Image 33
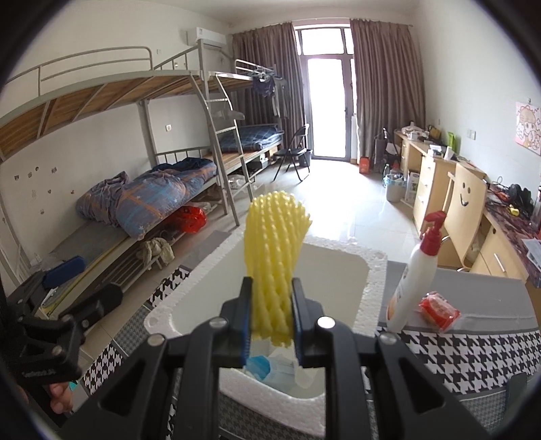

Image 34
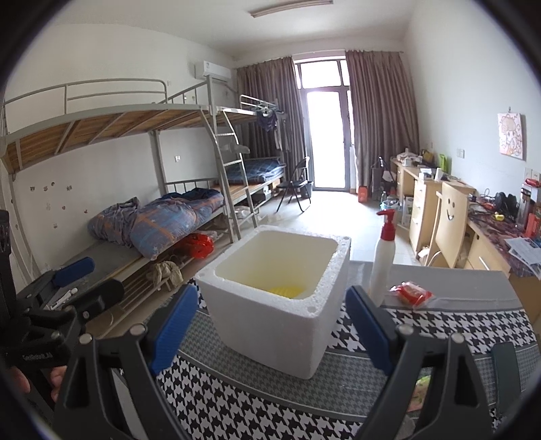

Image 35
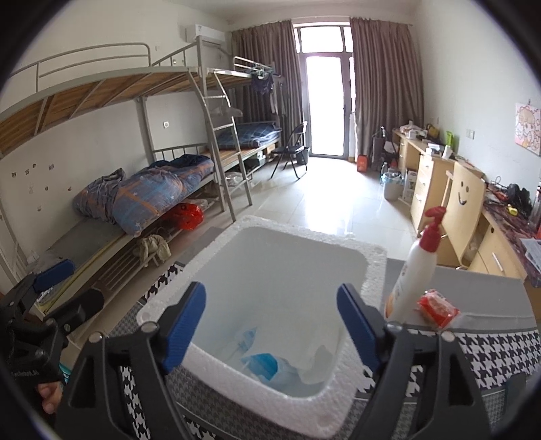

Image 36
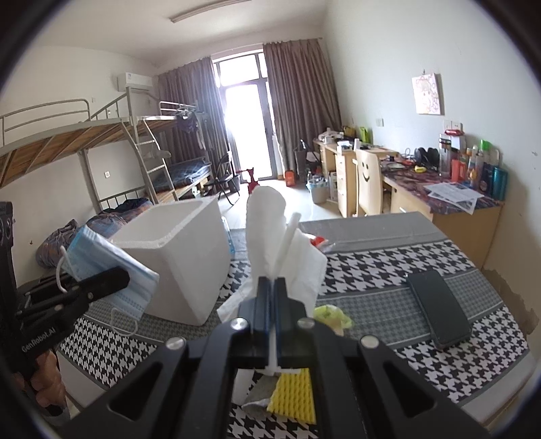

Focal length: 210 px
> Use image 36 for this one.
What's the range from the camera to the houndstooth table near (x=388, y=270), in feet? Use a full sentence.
Measured from the camera, the houndstooth table near (x=388, y=270) is 1.2 feet away.
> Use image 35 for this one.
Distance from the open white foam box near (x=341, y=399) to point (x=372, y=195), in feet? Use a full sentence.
A straight line from point (x=372, y=195) to the open white foam box near (x=341, y=399) would be 8.5 feet long.
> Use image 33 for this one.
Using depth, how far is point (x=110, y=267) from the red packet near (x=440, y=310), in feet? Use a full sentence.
The Euclidean distance from point (x=110, y=267) to the red packet near (x=440, y=310) measures 6.4 feet.
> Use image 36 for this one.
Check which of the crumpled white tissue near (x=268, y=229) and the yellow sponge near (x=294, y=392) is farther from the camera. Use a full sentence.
Checking the crumpled white tissue near (x=268, y=229) against the yellow sponge near (x=294, y=392), the farther from the camera turns out to be the yellow sponge.
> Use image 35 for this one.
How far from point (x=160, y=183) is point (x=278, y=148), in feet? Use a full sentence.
As the crow flies, point (x=278, y=148) to point (x=160, y=183) is 7.6 feet.
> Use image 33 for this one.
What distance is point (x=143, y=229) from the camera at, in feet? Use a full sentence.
Point (x=143, y=229) lies at roughly 3.6 feet from the camera.
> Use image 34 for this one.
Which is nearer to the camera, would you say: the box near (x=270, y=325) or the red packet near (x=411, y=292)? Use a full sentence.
Looking at the box near (x=270, y=325) and the red packet near (x=411, y=292), what sits nearer the lens is the box.
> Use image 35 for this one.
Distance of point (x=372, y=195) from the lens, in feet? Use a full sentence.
Measured from the camera, point (x=372, y=195) is 7.6 feet away.
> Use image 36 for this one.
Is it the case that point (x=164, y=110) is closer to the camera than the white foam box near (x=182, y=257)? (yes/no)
No
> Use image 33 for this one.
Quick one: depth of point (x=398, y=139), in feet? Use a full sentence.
Along the camera's viewing axis, point (x=398, y=139) is 7.8 feet out.
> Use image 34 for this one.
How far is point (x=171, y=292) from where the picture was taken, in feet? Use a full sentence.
The distance between the lens and point (x=171, y=292) is 5.1 feet.
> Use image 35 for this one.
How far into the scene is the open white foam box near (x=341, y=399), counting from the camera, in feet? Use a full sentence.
Relative to the camera, the open white foam box near (x=341, y=399) sits at a depth of 0.3 feet.
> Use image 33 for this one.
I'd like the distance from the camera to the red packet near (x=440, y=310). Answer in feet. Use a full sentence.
The red packet near (x=440, y=310) appears at a camera distance of 0.8 feet.
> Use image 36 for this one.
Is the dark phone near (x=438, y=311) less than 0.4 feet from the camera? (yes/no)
No
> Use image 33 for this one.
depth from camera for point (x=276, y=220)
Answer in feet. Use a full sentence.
The distance from the camera to point (x=276, y=220) is 0.4 feet.
